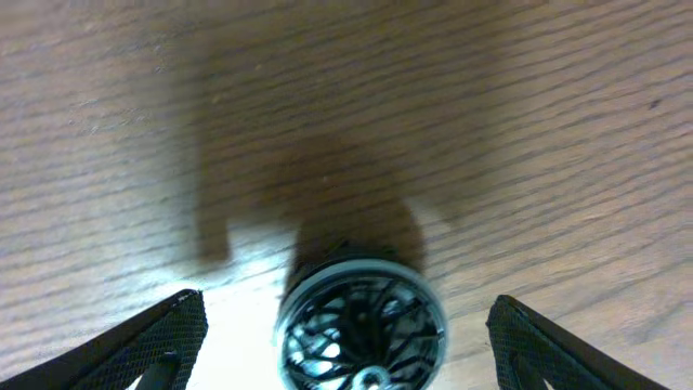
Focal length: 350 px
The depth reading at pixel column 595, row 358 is 60 mm.
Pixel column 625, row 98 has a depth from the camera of 116 mm.
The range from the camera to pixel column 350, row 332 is 101 mm.
